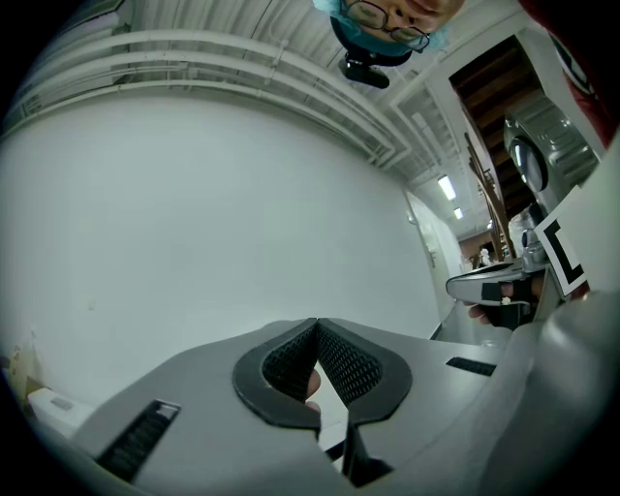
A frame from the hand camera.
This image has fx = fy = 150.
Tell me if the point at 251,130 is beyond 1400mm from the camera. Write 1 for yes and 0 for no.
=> 0
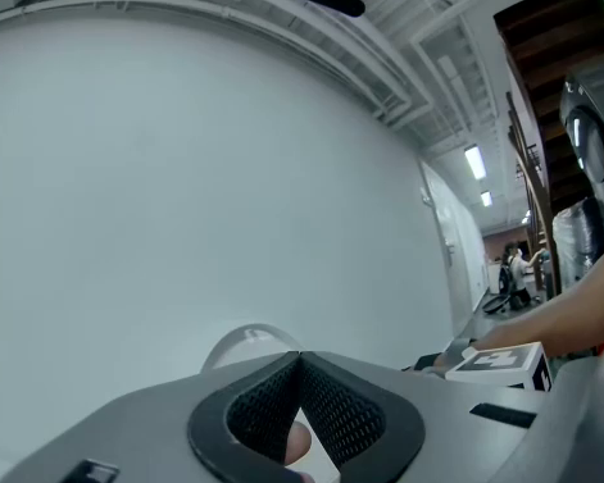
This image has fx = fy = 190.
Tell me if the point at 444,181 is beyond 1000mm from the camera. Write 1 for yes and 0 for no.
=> 1
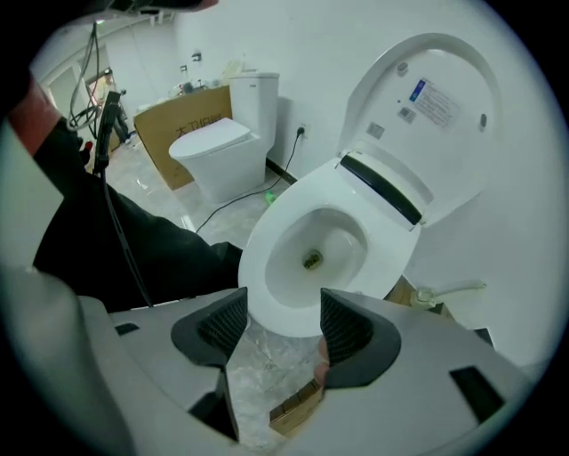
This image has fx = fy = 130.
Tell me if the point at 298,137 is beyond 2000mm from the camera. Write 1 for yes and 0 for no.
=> 0
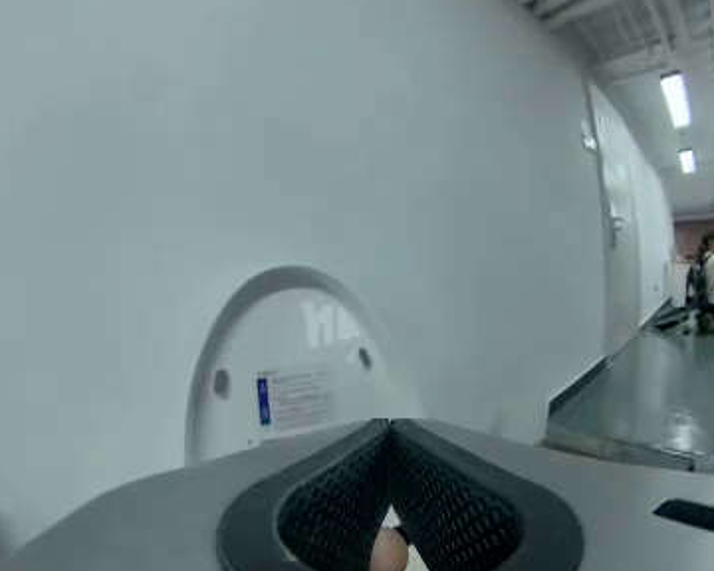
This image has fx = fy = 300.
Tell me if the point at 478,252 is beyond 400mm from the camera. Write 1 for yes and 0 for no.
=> 1
